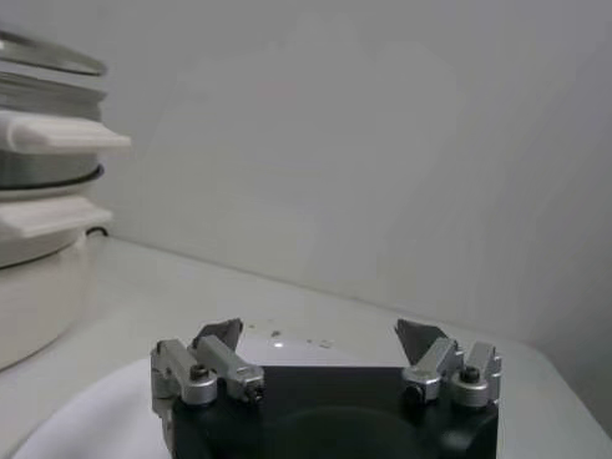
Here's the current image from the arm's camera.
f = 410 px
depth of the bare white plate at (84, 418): 25.8 centimetres
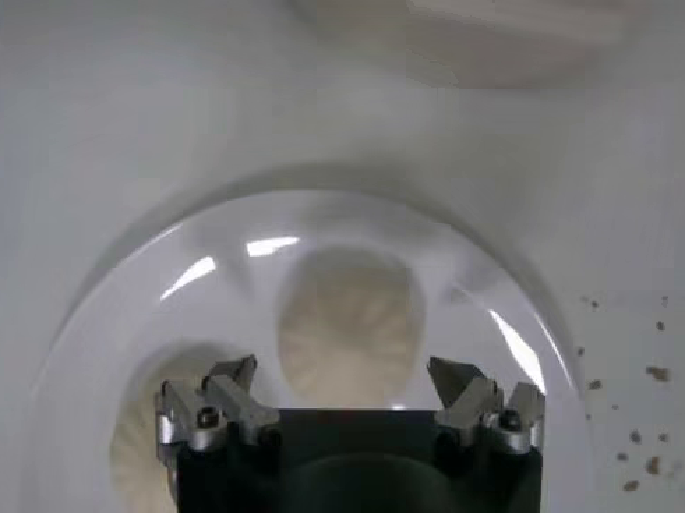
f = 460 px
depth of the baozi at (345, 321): 27.3 centimetres
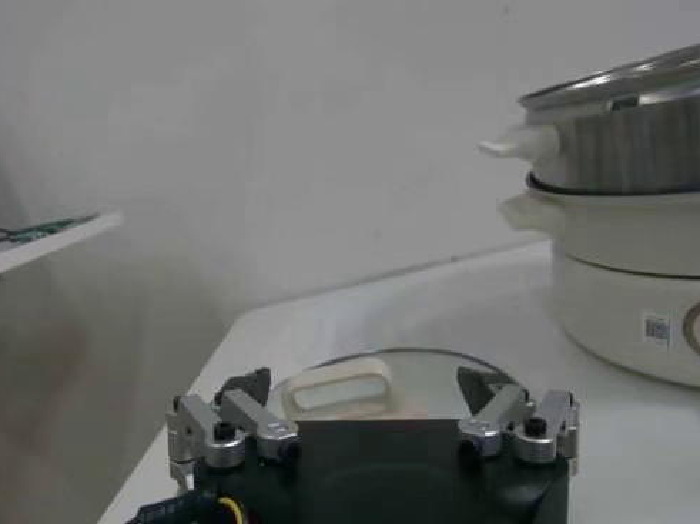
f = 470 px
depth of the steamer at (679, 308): 30.6 centimetres
